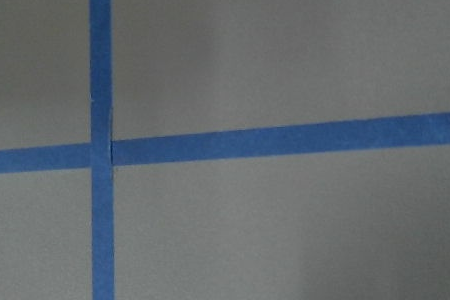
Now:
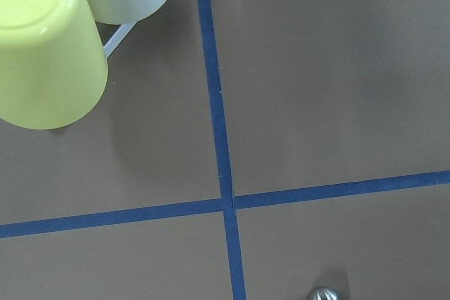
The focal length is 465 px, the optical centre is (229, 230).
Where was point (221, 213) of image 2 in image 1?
[88, 172]
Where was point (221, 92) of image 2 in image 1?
out of view
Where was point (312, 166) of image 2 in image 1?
[266, 83]
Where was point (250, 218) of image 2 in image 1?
[135, 186]
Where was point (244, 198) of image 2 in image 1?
[129, 145]
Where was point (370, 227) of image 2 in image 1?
[386, 231]
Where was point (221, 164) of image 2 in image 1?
[96, 77]
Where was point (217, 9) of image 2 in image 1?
out of view
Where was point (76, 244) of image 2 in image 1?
out of view
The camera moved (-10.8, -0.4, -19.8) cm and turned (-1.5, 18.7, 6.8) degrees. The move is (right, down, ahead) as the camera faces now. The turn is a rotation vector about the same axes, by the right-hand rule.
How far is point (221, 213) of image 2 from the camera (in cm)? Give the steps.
In image 1: (88, 172)
Lens distortion: small
With the camera's turn undone = (88, 172) rotated by (1.5, -18.7, -6.8) degrees = (-113, 178)
Disparity in x = -113 − 221 = -334 px
Pixels from centre = -113 − 229 = -342 px
Depth = (focal length × move right − pixels from centre × move ahead) / disparity = (465 × (-10.8) − (-342) × (-19.8)) / (-334) = (-5022 − 6771.6) / (-334) = -11793.6 / (-334) = 35.3 cm
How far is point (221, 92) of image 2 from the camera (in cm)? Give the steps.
In image 1: out of view, so can't triangulate
Estimated depth ≈ 34.8 cm
